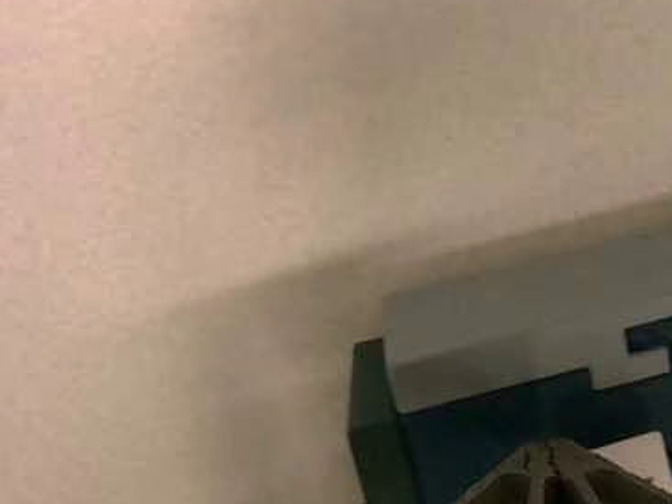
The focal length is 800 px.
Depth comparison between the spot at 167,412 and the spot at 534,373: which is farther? spot at 167,412
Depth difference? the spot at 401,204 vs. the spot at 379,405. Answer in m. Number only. 0.072
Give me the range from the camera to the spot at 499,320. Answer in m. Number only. 0.160
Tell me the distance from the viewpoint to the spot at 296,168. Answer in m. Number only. 0.234
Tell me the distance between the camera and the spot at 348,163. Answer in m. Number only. 0.233
